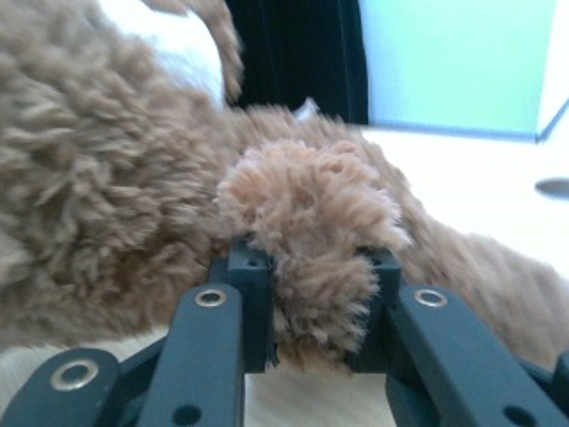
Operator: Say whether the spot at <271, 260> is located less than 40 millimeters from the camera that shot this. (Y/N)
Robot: N
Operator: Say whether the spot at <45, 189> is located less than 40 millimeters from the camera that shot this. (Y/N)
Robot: N
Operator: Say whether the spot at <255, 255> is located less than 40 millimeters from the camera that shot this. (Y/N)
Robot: N
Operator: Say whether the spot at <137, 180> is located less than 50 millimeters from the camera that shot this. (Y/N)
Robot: N
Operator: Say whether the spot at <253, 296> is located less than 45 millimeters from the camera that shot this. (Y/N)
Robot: N
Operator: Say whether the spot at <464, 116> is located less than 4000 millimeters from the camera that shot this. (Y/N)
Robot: Y
